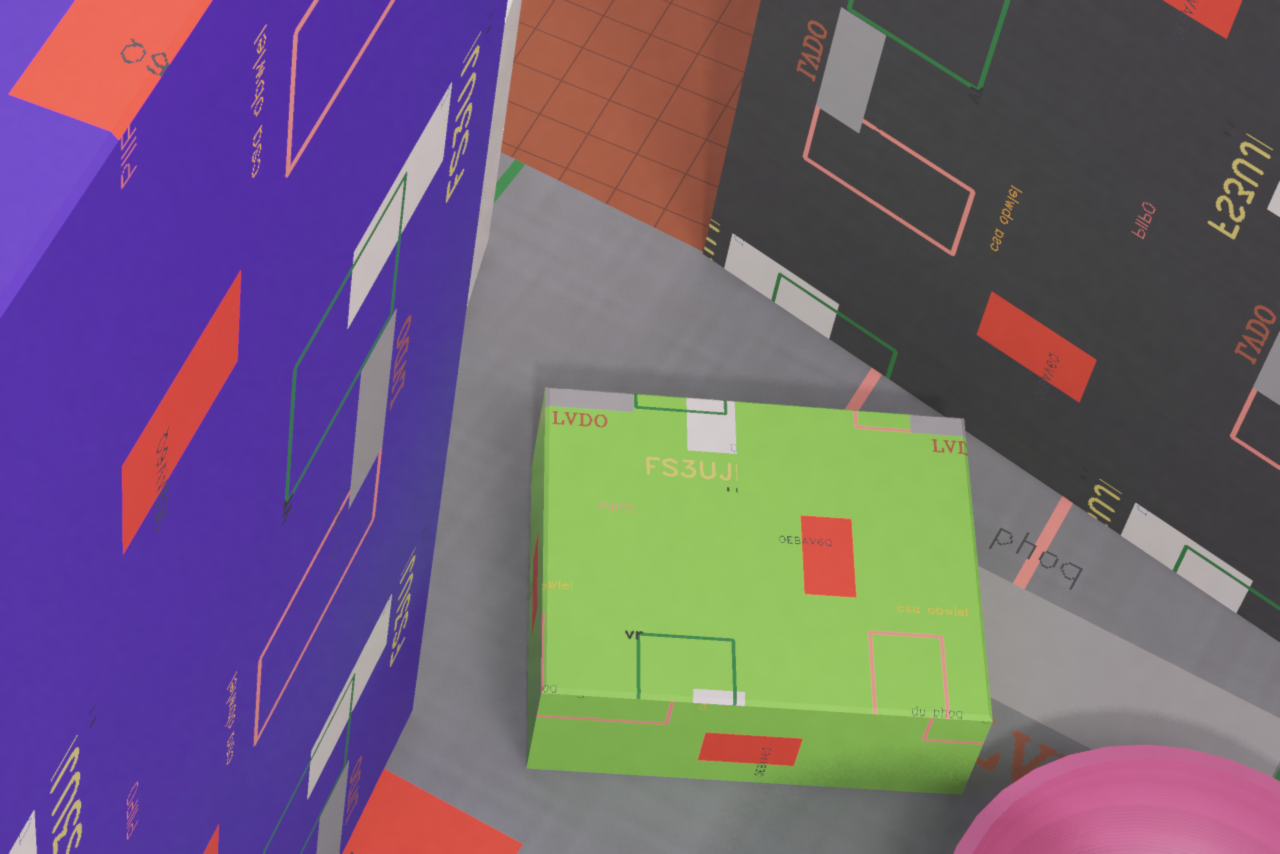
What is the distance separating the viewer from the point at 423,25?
1.207ft

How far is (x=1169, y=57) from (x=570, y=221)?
0.161m

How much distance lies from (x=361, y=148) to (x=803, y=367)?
272mm

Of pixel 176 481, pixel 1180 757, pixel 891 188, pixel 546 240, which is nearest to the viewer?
pixel 176 481

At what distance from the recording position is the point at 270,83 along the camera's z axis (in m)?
0.310

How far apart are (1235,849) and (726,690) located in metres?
0.099

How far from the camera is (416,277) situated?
0.418 m

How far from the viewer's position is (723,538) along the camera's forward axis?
557 mm

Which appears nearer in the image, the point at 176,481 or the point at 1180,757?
the point at 176,481

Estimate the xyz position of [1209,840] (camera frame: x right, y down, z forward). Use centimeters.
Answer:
(10.5, 7.6, 54.9)

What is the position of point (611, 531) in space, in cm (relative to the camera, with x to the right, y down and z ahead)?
(-0.5, 1.9, 55.5)

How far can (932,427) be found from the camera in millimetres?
580

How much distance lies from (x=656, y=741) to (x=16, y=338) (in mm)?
299

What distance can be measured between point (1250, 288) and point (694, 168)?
15.3 centimetres

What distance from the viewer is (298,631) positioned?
1.399 feet

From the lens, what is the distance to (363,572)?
0.459 meters

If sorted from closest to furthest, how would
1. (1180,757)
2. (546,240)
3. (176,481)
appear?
(176,481), (1180,757), (546,240)

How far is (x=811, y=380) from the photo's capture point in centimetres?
62.0

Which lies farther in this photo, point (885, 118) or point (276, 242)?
point (885, 118)

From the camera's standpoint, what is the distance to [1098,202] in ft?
1.809

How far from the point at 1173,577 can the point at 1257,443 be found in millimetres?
47

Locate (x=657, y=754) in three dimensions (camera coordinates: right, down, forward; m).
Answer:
(0.003, 0.060, 0.549)

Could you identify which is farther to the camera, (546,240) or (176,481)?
(546,240)
